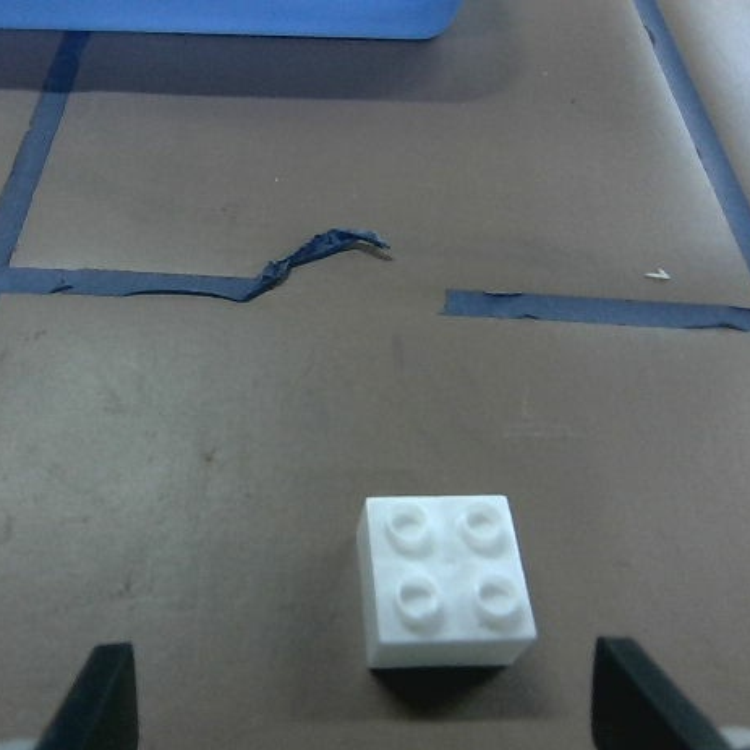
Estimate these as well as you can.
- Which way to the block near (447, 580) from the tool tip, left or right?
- I'd say right.
